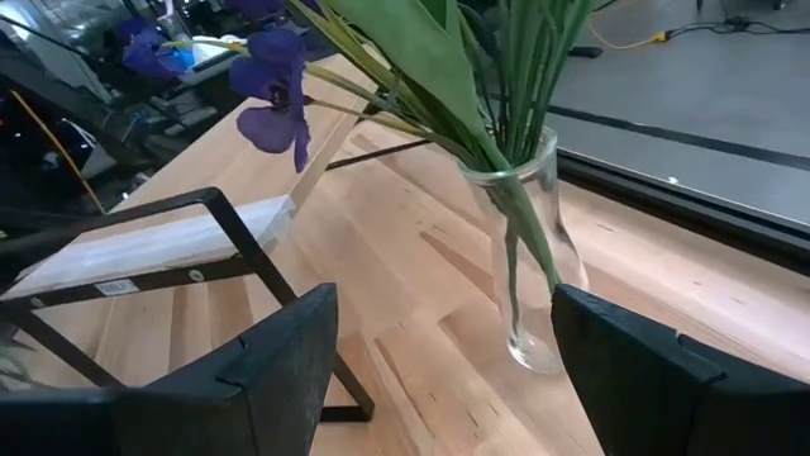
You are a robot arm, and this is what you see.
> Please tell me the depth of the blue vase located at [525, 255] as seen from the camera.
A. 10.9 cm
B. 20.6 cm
B
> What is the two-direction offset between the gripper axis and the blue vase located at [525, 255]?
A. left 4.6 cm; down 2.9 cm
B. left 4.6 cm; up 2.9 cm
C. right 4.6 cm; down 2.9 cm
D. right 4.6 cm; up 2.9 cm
C
